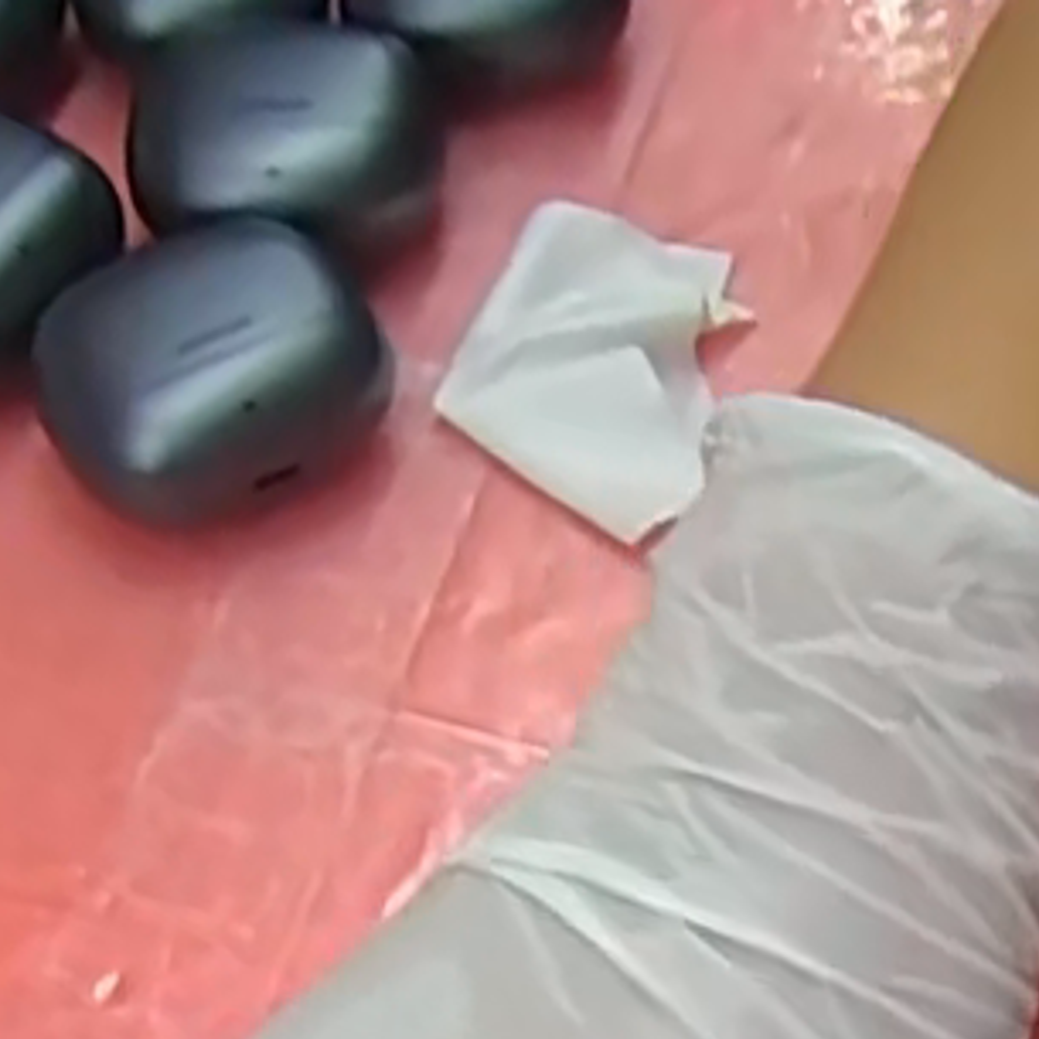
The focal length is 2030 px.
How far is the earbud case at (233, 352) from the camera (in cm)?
35.0
